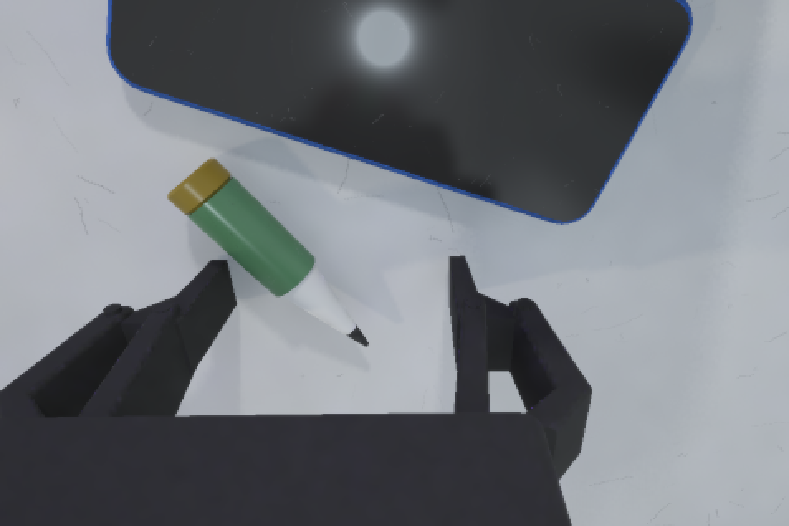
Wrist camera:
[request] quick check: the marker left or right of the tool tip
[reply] left
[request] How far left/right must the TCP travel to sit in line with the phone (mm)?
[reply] right 24
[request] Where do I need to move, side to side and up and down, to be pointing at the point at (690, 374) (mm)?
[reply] right 150, down 55
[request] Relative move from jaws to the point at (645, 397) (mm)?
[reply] right 133, down 69, forward 10
